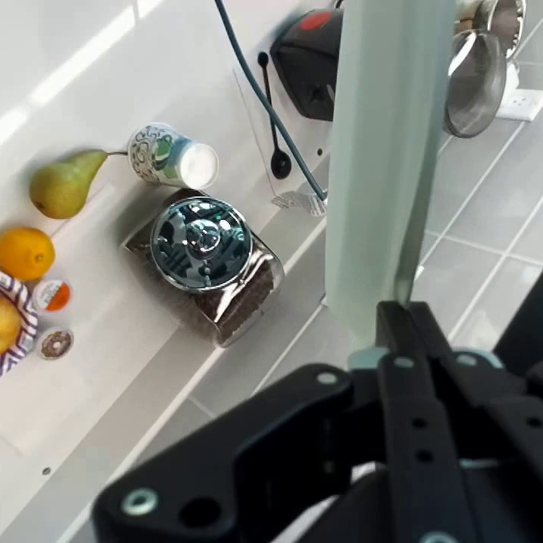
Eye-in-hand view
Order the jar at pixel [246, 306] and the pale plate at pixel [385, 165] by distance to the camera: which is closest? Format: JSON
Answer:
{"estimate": "pale plate"}
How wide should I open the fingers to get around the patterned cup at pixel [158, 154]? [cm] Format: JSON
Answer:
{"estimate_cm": 7.4}
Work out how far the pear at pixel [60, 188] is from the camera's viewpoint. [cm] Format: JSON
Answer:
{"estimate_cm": 66.6}
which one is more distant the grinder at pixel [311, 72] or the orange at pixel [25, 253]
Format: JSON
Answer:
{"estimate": "grinder"}
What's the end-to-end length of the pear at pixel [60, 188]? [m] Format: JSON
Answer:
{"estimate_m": 0.096}
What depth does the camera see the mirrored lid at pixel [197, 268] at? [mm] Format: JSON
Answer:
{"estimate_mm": 697}
